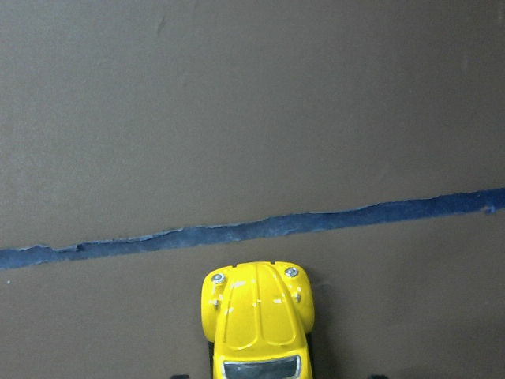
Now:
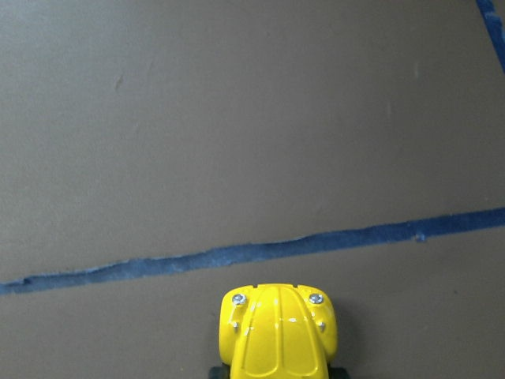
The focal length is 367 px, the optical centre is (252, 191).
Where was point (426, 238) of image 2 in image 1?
[496, 209]
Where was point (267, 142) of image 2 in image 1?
[328, 99]
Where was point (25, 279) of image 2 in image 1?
[78, 245]
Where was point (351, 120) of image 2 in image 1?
[424, 74]
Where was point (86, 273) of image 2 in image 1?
[139, 240]
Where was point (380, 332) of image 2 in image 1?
[440, 305]
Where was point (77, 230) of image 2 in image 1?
[127, 195]
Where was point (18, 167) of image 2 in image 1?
[58, 125]
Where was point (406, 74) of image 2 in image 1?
[490, 19]
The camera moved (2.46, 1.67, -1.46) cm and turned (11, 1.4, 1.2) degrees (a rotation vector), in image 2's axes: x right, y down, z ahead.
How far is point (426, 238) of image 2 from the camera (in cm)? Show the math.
Match in image 1: (496, 209)
Lens distortion: small
Without the rotation = (496, 209) rotated by (-11, -1.4, -1.2) degrees = (491, 275)
Parallax in x = 491 - 426 = 65 px
Pixels from centre = 491 - 252 = 239 px
Depth = (focal length * move right - pixels from centre * move ahead) / parallax = (367 * 2.46 - 239 * (-1.46)) / 65 = (902.82 - (-348.94)) / 65 = 1251.76 / 65 = 19.3 cm
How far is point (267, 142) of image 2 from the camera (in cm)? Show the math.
Match in image 1: (328, 99)
Lens distortion: small
Without the rotation = (328, 99) rotated by (-11, -1.4, -1.2) degrees = (315, 170)
Parallax in x = 315 - 267 = 48 px
Pixels from centre = 315 - 252 = 63 px
Depth = (focal length * move right - pixels from centre * move ahead) / parallax = (367 * 2.46 - 63 * (-1.46)) / 48 = (902.82 - (-91.98)) / 48 = 994.8 / 48 = 20.7 cm
